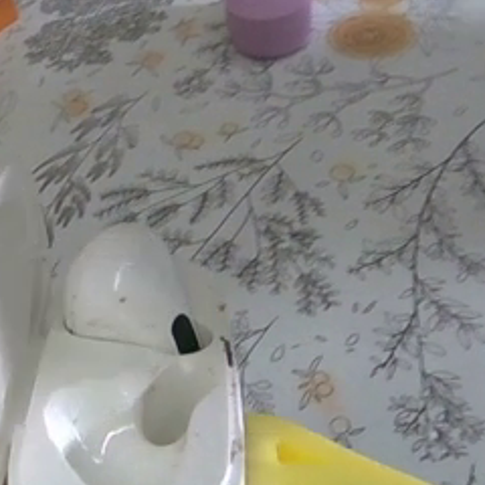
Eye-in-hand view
Do you think the earbud is too wide for the gripper fingers if they open to 3 centimeters? (Y/N) -> N.
which way should the earbud move sideways to be horizontally centered in the image? one word please. -> Right.
